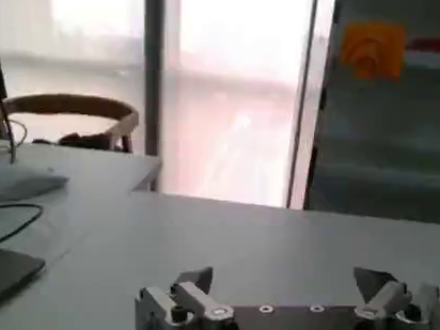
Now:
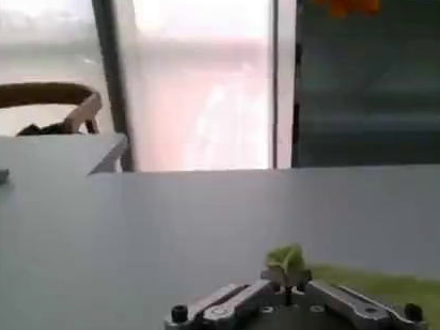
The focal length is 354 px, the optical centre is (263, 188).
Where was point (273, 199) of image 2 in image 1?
[283, 235]
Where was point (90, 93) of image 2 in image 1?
[130, 111]
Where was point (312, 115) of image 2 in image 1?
[328, 160]
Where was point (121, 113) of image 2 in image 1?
[153, 132]
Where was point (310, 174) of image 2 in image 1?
[317, 218]
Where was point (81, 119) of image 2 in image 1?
[120, 134]
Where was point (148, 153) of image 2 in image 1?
[172, 174]
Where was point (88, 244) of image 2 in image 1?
[131, 250]
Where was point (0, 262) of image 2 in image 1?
[64, 254]
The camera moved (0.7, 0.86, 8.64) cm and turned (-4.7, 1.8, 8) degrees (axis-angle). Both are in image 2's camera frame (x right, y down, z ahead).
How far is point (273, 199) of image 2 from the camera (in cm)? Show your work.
Same point in image 1: (283, 235)
Lens distortion: small
With the camera's turn undone = (283, 235) rotated by (4.7, -1.8, -8) degrees = (276, 203)
Parallax in y = 203 - 199 = 4 px, too small to triangulate
Estimated depth: about 42.4 cm
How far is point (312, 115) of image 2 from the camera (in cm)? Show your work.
Same point in image 1: (328, 160)
Lens distortion: small
With the camera's turn undone = (328, 160) rotated by (4.7, -1.8, -8) degrees = (311, 123)
Parallax in y = 123 - 115 = 8 px, too small to triangulate
Estimated depth: about 106.4 cm
